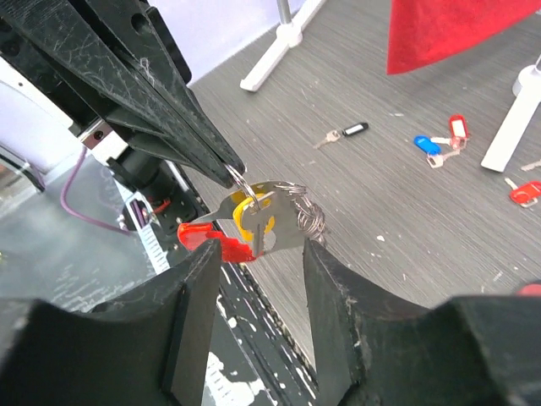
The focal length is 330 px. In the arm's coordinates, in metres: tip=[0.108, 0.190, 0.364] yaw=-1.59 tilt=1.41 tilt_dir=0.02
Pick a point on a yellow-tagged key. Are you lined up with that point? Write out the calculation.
Yellow-tagged key: pixel (247, 234)
Going straight down, the gripper lands at: (338, 347)
Offset right in the image: about -0.014 m
Offset up in the image: about 0.018 m
Image right, in the arm's axes = (cos(yaw), sin(yaw)) = (cos(-1.59), sin(-1.59)) = (-0.019, -1.000)
Image up, in the arm's axes = (-sin(yaw), cos(yaw)) = (1.000, -0.019)
Move = offset right * image right + offset up * image up = -0.014 * (-0.019, -1.000) + 0.018 * (1.000, -0.019) = (0.018, 0.014) m
Goal = tip + move = (0.108, 0.190) + (0.018, 0.014) = (0.126, 0.204) m
Distance to move = sqrt(0.018^2 + 0.014^2) = 0.023 m
Lined up (within 0.02 m)? 0.023 >= 0.02, so no
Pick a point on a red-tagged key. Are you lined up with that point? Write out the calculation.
Red-tagged key: pixel (230, 244)
Going straight down, the gripper lands at: (338, 347)
Offset right in the image: about -0.025 m
Offset up in the image: about 0.016 m
Image right, in the arm's axes = (cos(yaw), sin(yaw)) = (cos(-1.59), sin(-1.59)) = (-0.019, -1.000)
Image up, in the arm's axes = (-sin(yaw), cos(yaw)) = (1.000, -0.019)
Move = offset right * image right + offset up * image up = -0.025 * (-0.019, -1.000) + 0.016 * (1.000, -0.019) = (0.016, 0.025) m
Goal = tip + move = (0.108, 0.190) + (0.016, 0.025) = (0.124, 0.215) m
Distance to move = sqrt(0.016^2 + 0.025^2) = 0.030 m
Lined up (within 0.02 m)? 0.030 >= 0.02, so no
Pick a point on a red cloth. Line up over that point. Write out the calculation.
Red cloth: pixel (428, 30)
Going straight down, the gripper lands at: (338, 347)
Offset right in the image: about 0.173 m
Offset up in the image: about 0.349 m
Image right, in the arm's axes = (cos(yaw), sin(yaw)) = (cos(-1.59), sin(-1.59)) = (-0.019, -1.000)
Image up, in the arm's axes = (-sin(yaw), cos(yaw)) = (1.000, -0.019)
Move = offset right * image right + offset up * image up = 0.173 * (-0.019, -1.000) + 0.349 * (1.000, -0.019) = (0.346, -0.180) m
Goal = tip + move = (0.108, 0.190) + (0.346, -0.180) = (0.454, 0.010) m
Distance to move = sqrt(0.346^2 + (-0.180)^2) = 0.390 m
Lined up already (within 0.02 m)? 0.390 >= 0.02, so no
